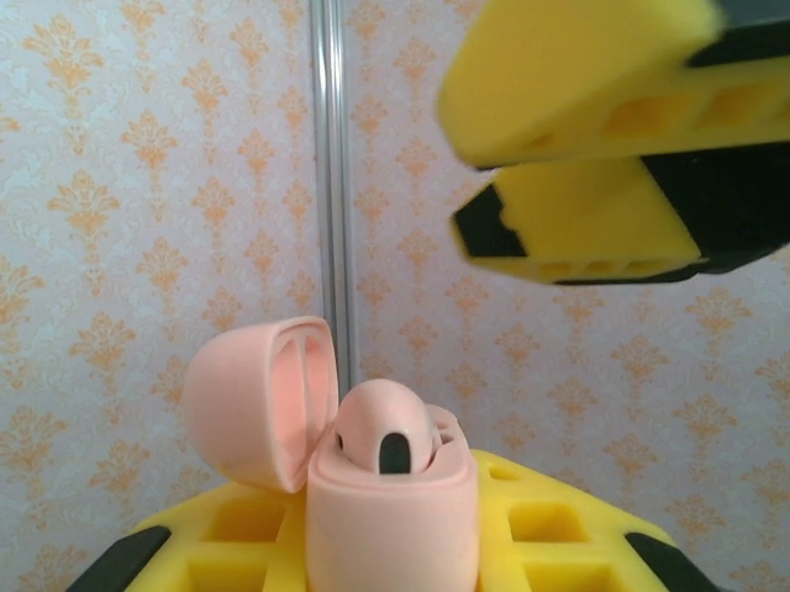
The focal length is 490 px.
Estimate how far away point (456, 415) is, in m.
0.690
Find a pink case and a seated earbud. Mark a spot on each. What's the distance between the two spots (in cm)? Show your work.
Pink case: pixel (385, 533), depth ~ 5.2 cm
Seated earbud: pixel (385, 428), depth ~ 5.9 cm
Difference across the image ~ 0.9 cm
Depth difference = 5.9 - 5.2 = 0.7 cm
Distance = sqrt(difference across the image**2 + depth difference**2) = sqrt(0.9**2 + 0.7**2) = 1.1 cm
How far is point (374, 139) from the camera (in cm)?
67.4
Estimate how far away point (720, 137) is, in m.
0.074
